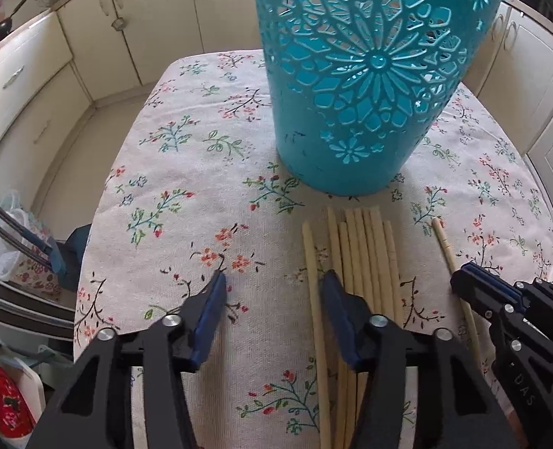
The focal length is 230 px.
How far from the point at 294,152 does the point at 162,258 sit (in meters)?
0.106

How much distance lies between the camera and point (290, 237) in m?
0.140

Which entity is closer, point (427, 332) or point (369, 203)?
point (427, 332)

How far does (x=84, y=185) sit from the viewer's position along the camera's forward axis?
71.0cm

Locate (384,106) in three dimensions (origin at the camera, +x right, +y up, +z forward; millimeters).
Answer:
(46, 50, 82)

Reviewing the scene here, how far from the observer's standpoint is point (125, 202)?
0.149 meters

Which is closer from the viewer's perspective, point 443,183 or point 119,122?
point 443,183

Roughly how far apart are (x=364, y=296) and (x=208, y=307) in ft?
0.278

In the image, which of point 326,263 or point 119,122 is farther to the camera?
point 119,122

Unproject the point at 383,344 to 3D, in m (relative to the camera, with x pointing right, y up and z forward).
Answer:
(0.036, -0.040, 0.064)

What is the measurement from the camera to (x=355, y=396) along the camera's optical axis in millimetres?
93

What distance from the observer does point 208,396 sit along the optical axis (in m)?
0.095

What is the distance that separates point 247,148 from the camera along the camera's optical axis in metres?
0.173

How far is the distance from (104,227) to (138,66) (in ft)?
3.743

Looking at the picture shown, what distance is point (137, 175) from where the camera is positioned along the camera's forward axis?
16.0 cm

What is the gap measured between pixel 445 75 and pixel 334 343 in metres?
0.139

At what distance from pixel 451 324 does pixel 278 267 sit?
122 mm

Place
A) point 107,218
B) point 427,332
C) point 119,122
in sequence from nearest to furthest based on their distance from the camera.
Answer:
1. point 427,332
2. point 107,218
3. point 119,122

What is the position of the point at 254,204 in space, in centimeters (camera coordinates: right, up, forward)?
(-1.4, 1.3, 15.0)

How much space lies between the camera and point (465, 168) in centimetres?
16.8

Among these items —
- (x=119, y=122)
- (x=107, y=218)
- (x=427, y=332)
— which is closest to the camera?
(x=427, y=332)

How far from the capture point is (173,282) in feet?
0.410

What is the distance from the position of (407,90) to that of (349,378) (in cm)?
13.9
